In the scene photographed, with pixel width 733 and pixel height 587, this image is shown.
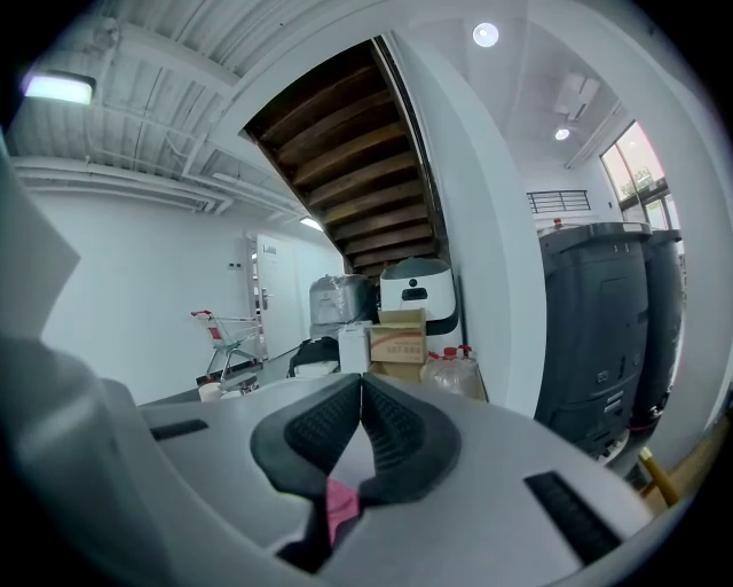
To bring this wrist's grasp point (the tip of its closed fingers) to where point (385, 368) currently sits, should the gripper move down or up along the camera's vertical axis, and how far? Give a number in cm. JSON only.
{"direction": "down", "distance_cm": 43.2}

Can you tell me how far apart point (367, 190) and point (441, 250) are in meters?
1.15

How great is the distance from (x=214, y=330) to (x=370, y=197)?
7.604 ft

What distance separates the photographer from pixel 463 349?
30.79 inches

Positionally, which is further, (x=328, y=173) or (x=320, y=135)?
(x=328, y=173)

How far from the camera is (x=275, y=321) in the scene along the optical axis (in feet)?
8.55

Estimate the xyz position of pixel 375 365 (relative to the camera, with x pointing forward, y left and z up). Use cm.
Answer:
(97.1, -6.3, -44.8)

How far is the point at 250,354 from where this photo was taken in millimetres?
2034

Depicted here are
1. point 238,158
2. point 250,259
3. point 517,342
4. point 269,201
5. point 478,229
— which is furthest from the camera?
point 250,259

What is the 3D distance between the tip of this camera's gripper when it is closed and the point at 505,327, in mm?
453

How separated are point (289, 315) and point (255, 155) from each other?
2.44 metres

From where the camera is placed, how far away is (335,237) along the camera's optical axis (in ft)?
7.05

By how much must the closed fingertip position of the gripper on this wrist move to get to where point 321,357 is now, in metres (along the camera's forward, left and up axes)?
(1.006, 0.287, -0.409)

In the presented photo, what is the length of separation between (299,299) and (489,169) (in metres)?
3.36

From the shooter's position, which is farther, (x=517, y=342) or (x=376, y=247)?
(x=376, y=247)

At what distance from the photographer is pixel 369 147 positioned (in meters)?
1.20

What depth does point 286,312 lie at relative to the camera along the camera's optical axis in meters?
2.88

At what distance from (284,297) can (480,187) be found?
305.1 centimetres

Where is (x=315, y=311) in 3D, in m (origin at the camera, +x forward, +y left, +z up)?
(1.539, 0.448, -0.200)

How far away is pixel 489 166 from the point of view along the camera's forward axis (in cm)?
32.4

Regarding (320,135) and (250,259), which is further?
(250,259)

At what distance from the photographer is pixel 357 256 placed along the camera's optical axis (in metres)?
2.50

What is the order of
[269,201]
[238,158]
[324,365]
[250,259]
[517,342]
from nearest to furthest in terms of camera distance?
[517,342]
[324,365]
[238,158]
[269,201]
[250,259]

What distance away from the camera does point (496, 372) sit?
432mm

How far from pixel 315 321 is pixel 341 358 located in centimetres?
63.7

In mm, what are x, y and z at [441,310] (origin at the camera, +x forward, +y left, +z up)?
(1035, -487, -131)

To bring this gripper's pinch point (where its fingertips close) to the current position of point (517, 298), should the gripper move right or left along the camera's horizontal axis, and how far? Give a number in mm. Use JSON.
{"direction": "right", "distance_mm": 357}
